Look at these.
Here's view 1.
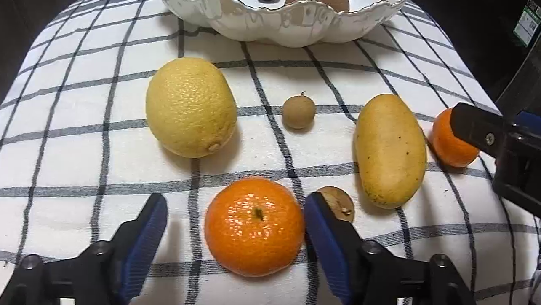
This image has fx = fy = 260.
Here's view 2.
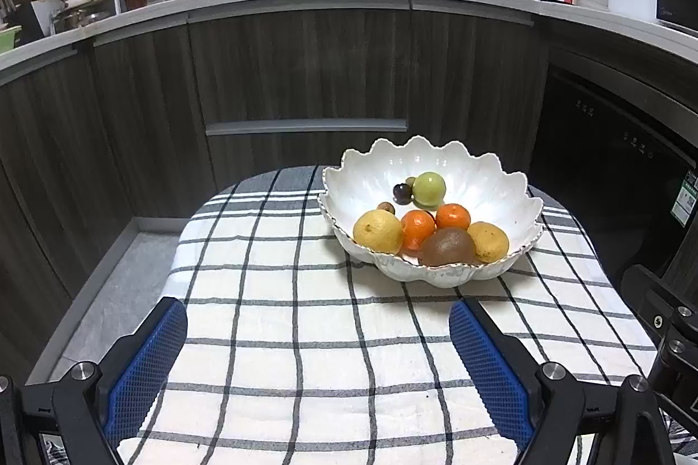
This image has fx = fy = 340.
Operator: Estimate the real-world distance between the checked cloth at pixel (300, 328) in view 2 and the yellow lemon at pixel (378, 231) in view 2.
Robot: 12.8 centimetres
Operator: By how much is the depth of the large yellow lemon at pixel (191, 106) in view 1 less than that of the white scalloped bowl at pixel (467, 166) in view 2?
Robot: 35.7 centimetres
